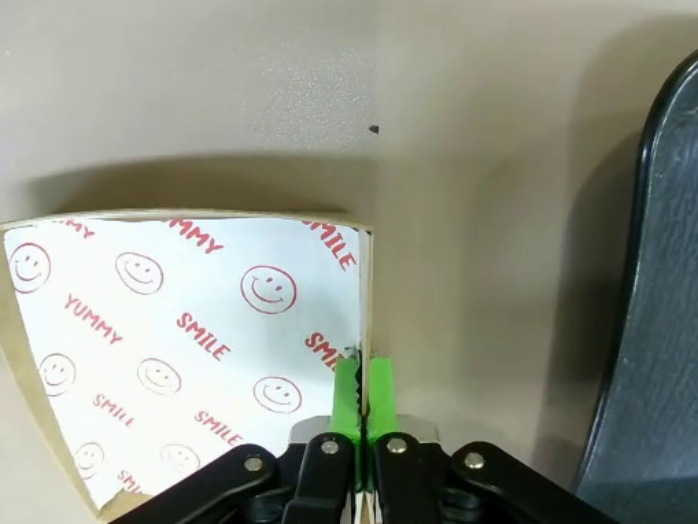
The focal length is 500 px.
Q1. Please report the distance between the lens and the empty box @ x=176, y=339. Answer in m.
A1. 0.158 m.

Q2. The empty box @ x=176, y=339 to the point at x=417, y=109, how far, in m?
A2. 0.106 m.

Q3. does the camera sit more than 0.4 m from the point at x=343, y=346
Answer yes or no.
A3. No.

Q4. what depth is the point at x=373, y=244 at
Answer in m.
A4. 0.141 m.

